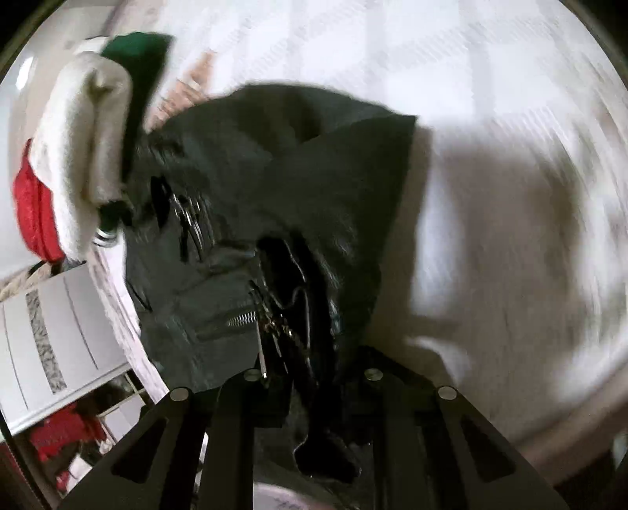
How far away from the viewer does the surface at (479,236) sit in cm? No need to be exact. Around 7 centimetres
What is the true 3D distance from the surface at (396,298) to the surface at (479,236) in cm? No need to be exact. Around 4 centimetres
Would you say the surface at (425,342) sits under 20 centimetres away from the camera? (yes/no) Yes
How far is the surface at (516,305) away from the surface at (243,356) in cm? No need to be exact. Around 16 centimetres
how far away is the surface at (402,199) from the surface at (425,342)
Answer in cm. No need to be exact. Around 6 centimetres
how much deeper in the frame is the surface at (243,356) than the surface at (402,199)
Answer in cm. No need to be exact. Around 7 centimetres
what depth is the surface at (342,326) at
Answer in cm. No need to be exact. Around 9 centimetres
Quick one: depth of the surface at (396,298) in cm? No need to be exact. Around 10 centimetres
